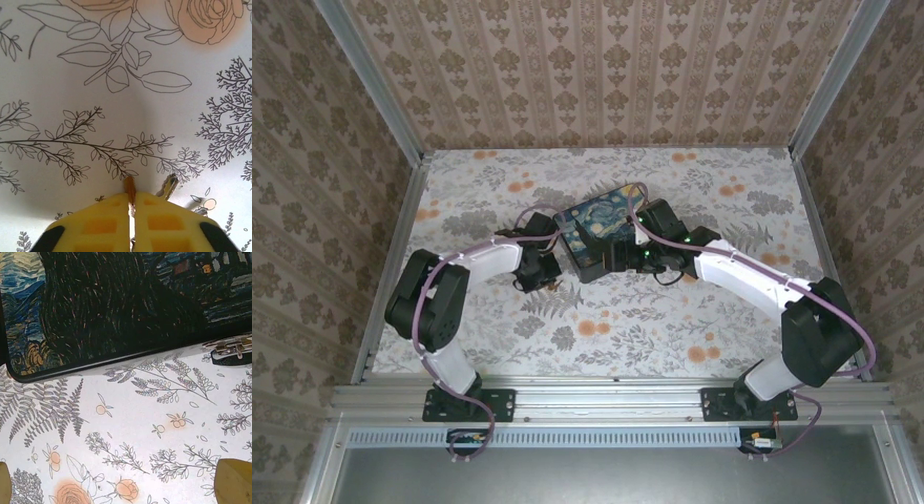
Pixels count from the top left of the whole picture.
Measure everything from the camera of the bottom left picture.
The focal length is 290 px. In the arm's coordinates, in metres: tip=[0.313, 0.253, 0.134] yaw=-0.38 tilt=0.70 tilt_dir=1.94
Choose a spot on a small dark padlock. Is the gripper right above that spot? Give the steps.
Small dark padlock: at (237, 347)
Where the gripper would land: (197, 421)
Gap right in the image ≈ 0.034 m
Gap up in the image ≈ 0.044 m
Image right, in the arm's axes = (cos(yaw), sin(yaw)) = (cos(-0.38), sin(-0.38)) = (0.929, -0.371)
Image up, in the arm's axes = (-sin(yaw), cos(yaw)) = (0.371, 0.929)
Move = gap right × image right + gap up × image up = 0.034 × (0.929, -0.371) + 0.044 × (0.371, 0.929) = (0.048, 0.028) m
Target = tip + move = (0.313, 0.253) + (0.048, 0.028) = (0.361, 0.281) m
Length of the move = √(0.048² + 0.028²) = 0.056 m
Lined up (within 0.02 m)? 0.056 ≥ 0.02, so no
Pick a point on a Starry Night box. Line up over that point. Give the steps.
Starry Night box: at (151, 262)
Where the gripper would land: (197, 421)
Gap right in the image ≈ 0.004 m
Gap up in the image ≈ 0.080 m
Image right, in the arm's axes = (cos(yaw), sin(yaw)) = (cos(-0.38), sin(-0.38)) = (0.929, -0.371)
Image up, in the arm's axes = (-sin(yaw), cos(yaw)) = (0.371, 0.929)
Move = gap right × image right + gap up × image up = 0.004 × (0.929, -0.371) + 0.080 × (0.371, 0.929) = (0.033, 0.073) m
Target = tip + move = (0.313, 0.253) + (0.033, 0.073) = (0.346, 0.326) m
Length of the move = √(0.033² + 0.073²) = 0.080 m
Lined up before moving (within 0.02 m)? 0.080 ≥ 0.02, so no
